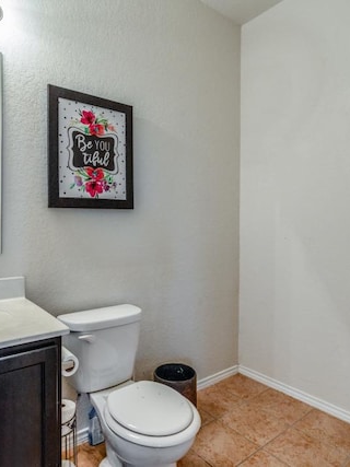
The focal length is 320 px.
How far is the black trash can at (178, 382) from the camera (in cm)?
200.7
